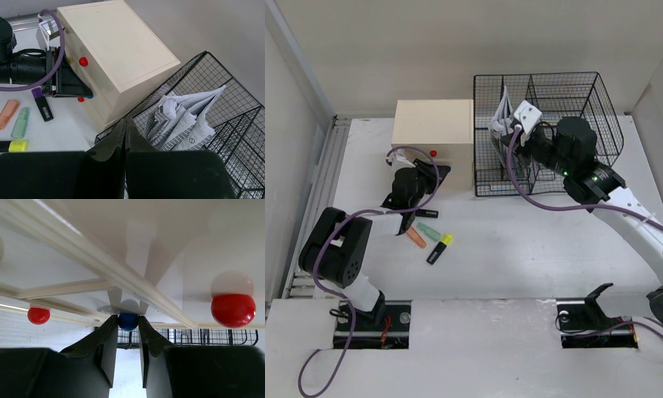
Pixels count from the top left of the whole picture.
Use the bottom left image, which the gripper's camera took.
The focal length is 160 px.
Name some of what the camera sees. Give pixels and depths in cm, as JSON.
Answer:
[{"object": "small blue knob", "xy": [127, 321], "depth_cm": 14.0}]

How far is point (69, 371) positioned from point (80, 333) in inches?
8.33

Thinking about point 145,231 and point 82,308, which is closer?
point 145,231

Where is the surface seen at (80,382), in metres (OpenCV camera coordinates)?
(-0.019, 0.029, 0.058)

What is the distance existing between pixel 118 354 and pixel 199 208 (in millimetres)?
332

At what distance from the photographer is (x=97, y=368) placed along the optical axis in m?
0.07

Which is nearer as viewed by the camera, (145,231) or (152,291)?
(145,231)

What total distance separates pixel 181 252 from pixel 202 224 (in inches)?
0.43

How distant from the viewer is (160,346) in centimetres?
7.6

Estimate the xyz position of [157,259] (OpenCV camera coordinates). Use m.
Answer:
(0.007, -0.012, 0.047)

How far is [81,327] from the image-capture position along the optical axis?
251 mm

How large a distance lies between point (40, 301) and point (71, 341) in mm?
141

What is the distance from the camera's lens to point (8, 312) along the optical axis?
0.17m

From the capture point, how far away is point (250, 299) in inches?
2.86

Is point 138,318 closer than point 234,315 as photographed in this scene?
No

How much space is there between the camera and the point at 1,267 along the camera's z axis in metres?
0.06

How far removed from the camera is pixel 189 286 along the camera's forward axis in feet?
0.22

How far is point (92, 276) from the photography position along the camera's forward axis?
2.52 inches
